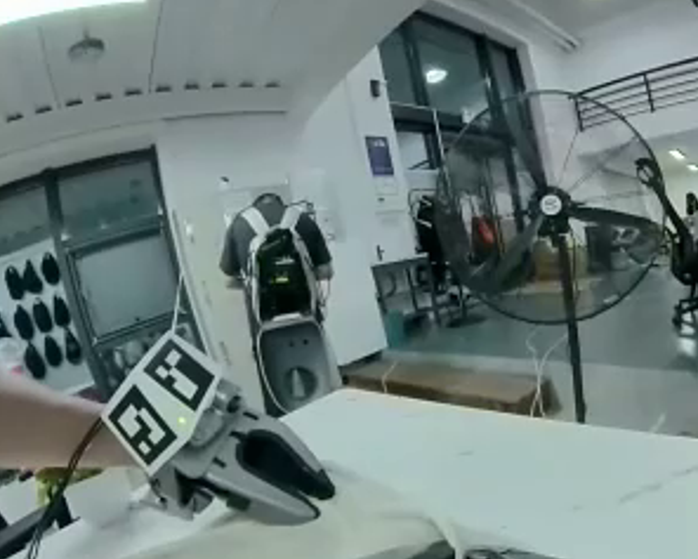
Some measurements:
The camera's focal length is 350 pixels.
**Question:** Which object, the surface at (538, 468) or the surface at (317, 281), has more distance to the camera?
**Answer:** The surface at (317, 281) is farther.

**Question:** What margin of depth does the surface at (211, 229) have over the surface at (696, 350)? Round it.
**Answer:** I'd say 154 centimetres.

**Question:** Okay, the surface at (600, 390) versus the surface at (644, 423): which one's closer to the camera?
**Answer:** Should be the surface at (644, 423).

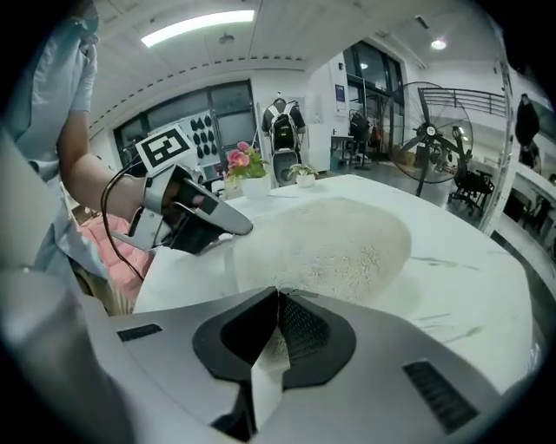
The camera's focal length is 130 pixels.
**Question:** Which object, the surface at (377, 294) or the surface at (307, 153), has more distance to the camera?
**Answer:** The surface at (307, 153) is farther.

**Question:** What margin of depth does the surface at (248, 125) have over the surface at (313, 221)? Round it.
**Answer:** I'd say 229 centimetres.

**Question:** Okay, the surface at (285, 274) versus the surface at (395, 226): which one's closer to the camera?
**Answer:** Should be the surface at (285, 274).

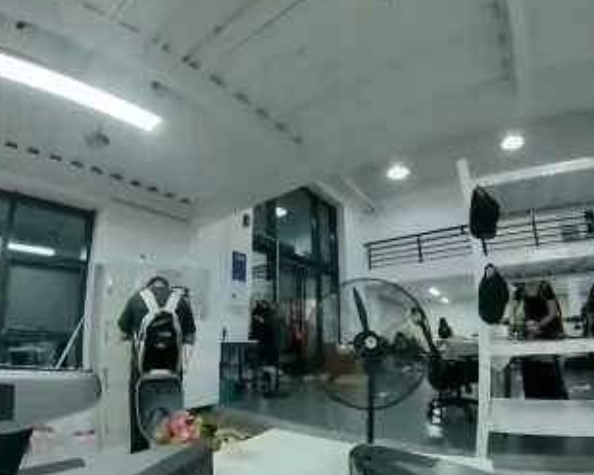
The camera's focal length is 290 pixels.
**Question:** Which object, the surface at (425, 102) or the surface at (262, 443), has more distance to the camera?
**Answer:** The surface at (425, 102) is farther.

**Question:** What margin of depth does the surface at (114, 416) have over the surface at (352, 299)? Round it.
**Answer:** I'd say 36 centimetres.

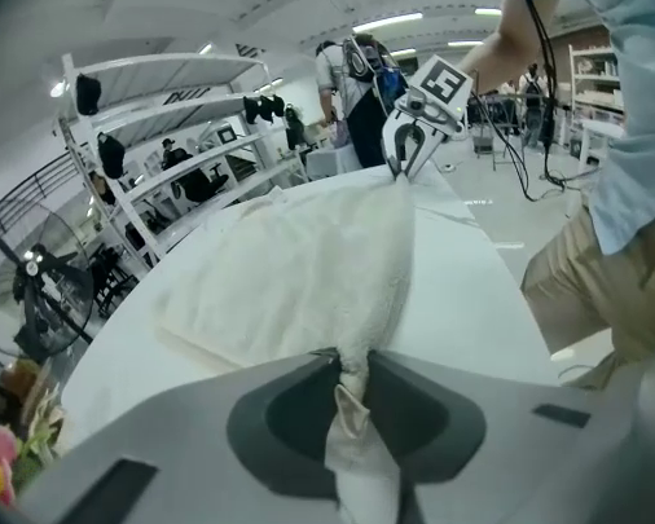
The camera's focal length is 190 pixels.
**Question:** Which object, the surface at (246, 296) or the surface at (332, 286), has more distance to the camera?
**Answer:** The surface at (246, 296) is farther.

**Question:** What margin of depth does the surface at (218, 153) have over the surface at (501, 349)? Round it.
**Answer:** I'd say 125 centimetres.

